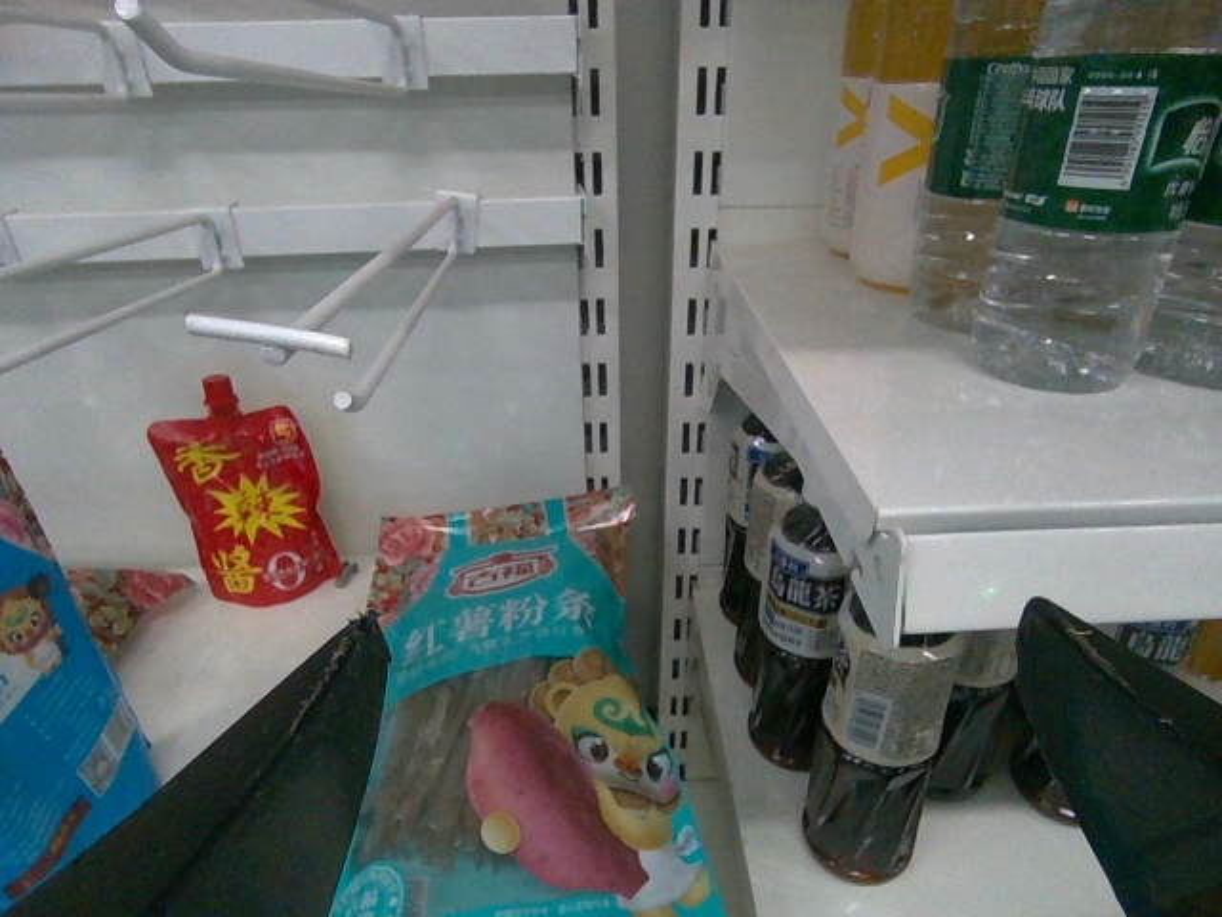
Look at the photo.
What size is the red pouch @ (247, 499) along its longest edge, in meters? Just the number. 0.175
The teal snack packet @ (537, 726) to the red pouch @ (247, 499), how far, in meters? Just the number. 0.281
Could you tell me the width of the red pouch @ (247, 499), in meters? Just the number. 0.096
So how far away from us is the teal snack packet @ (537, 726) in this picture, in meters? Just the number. 0.404
